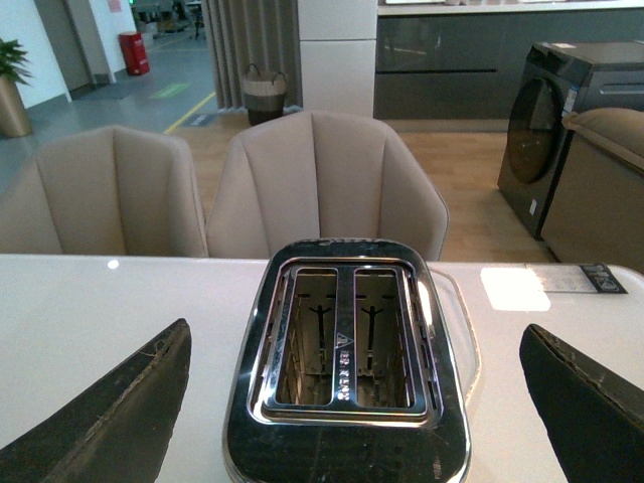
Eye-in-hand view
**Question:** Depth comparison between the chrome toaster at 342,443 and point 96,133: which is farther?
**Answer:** point 96,133

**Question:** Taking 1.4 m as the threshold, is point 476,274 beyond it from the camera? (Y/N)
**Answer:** N

